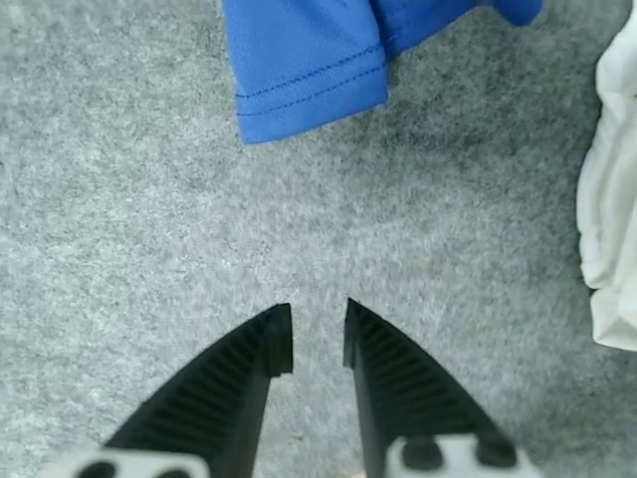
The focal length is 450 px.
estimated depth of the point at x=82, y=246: 8 in
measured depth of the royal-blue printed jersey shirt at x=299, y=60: 6 in
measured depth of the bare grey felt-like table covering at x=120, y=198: 7 in
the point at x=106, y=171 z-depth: 7 in
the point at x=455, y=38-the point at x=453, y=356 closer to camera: the point at x=455, y=38
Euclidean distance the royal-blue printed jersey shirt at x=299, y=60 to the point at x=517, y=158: 4 in
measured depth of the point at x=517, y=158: 7 in
